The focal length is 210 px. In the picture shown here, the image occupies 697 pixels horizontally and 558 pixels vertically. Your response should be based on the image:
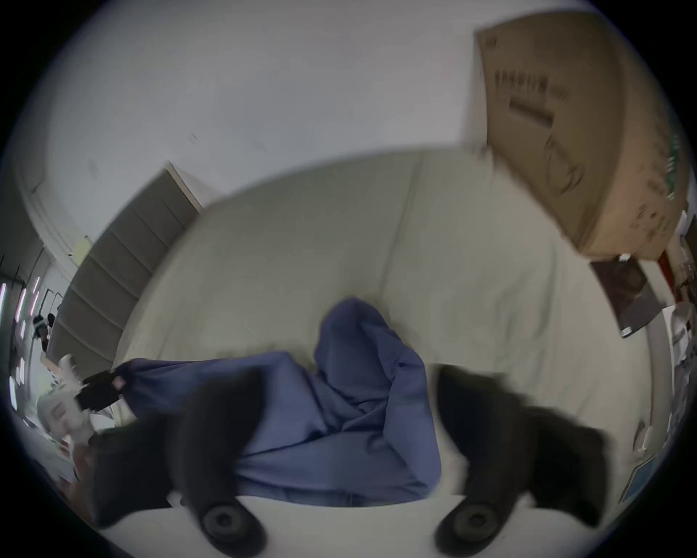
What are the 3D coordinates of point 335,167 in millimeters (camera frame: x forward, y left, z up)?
(559, 37, 334)

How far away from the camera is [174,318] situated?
38.2 centimetres

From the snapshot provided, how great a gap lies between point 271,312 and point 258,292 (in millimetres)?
57

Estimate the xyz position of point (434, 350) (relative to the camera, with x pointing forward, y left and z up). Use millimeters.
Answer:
(215, -100, -82)

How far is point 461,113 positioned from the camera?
0.501 m

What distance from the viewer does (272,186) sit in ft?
1.992

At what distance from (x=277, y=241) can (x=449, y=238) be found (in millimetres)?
330

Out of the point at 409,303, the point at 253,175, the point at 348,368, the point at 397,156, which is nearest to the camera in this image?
the point at 348,368

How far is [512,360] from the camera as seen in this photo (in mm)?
177

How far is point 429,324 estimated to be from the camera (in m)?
0.234

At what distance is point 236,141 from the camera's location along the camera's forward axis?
0.693m

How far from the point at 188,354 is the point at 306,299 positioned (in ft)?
0.911

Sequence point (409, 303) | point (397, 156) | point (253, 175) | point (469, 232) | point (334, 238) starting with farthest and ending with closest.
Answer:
1. point (253, 175)
2. point (397, 156)
3. point (334, 238)
4. point (469, 232)
5. point (409, 303)

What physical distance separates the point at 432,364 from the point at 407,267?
140 mm

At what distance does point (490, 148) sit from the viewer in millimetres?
456

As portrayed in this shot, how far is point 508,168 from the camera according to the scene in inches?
14.93

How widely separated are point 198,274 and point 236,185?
21.70 inches

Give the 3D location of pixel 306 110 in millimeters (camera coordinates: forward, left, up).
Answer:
(583, 153, 623)

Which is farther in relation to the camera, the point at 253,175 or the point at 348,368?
the point at 253,175

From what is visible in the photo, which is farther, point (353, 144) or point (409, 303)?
point (353, 144)

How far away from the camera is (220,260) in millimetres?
442

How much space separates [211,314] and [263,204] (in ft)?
1.152

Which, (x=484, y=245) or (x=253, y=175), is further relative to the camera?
(x=253, y=175)
